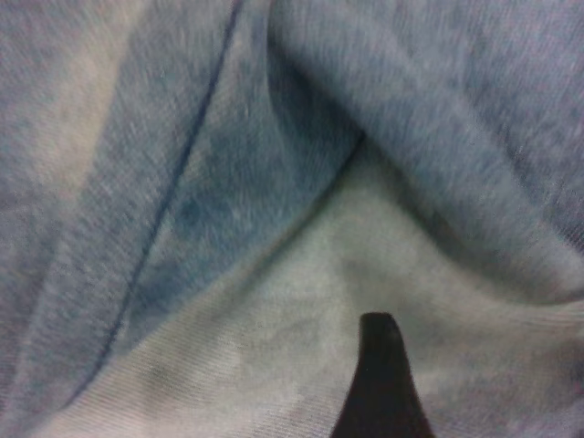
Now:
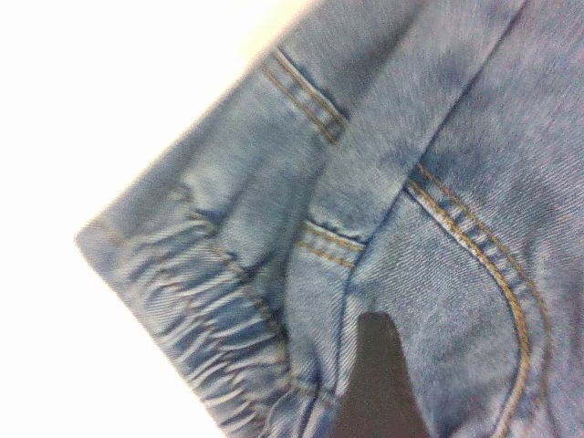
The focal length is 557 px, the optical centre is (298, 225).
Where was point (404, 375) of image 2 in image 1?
on the gripper
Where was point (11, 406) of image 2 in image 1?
out of view
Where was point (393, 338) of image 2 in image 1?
on the gripper
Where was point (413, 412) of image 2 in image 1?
on the gripper
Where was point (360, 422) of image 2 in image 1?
on the gripper
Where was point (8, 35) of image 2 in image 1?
out of view
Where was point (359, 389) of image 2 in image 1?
on the gripper
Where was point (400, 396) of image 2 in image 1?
on the gripper
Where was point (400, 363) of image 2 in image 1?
on the gripper
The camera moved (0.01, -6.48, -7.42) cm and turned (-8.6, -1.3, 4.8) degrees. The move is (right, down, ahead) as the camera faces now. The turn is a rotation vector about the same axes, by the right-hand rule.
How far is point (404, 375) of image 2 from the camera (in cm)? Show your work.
Same point in image 1: it moves with the camera, so can't triangulate
Depth by eye ≈ 9.7 cm
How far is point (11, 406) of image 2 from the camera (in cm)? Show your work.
Same point in image 1: out of view, so can't triangulate
Depth by eye ≈ 33.6 cm
